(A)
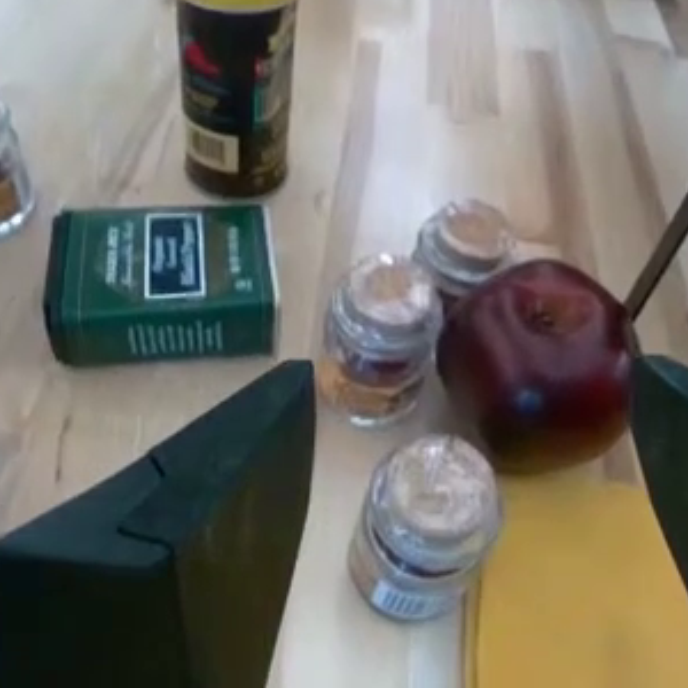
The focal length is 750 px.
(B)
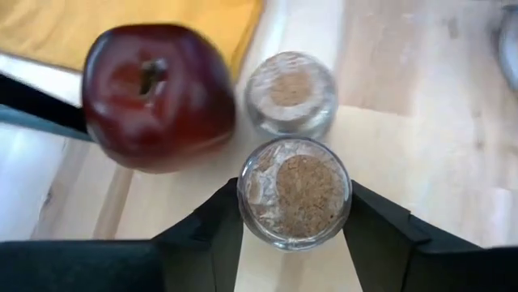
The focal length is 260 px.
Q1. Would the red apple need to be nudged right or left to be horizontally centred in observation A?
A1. Left

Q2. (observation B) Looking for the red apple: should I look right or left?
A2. Left

